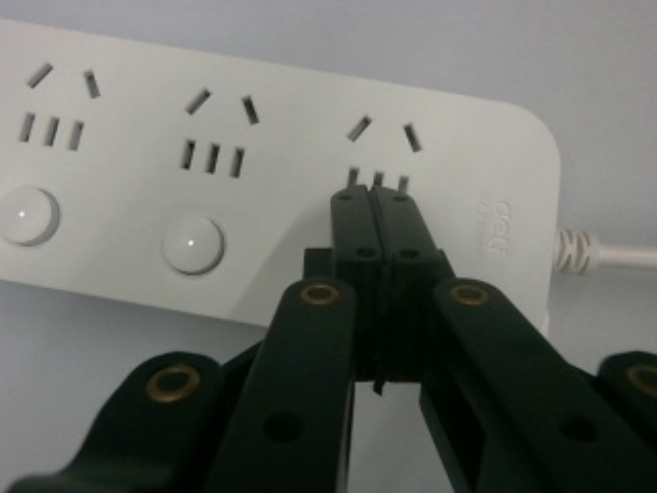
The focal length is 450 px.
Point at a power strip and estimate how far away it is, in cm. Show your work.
Position in the image: (126, 169)
Endpoints: (199, 314), (241, 60)
Size in pixels = √((241 − 199)² + (314 − 60)²) = 257 px
Physical size ≈ 6.7 cm
Depth = focal length × physical size ÷ size in pixels = 450 × 6.7 ÷ 257 = 11.7 cm
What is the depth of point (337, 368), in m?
0.061
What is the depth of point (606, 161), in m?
0.147
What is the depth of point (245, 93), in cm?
11.7
